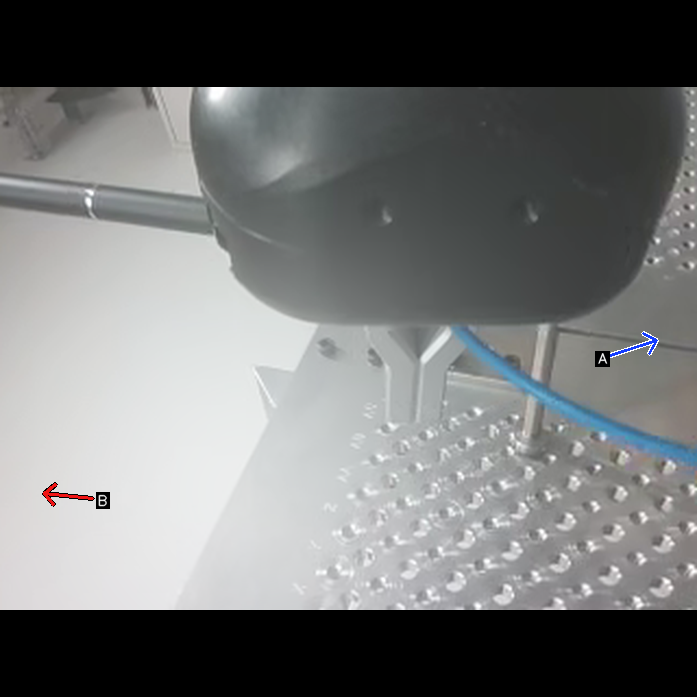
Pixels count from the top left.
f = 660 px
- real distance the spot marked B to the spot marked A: 116 centimetres
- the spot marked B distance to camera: 122 centimetres
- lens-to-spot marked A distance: 35 centimetres
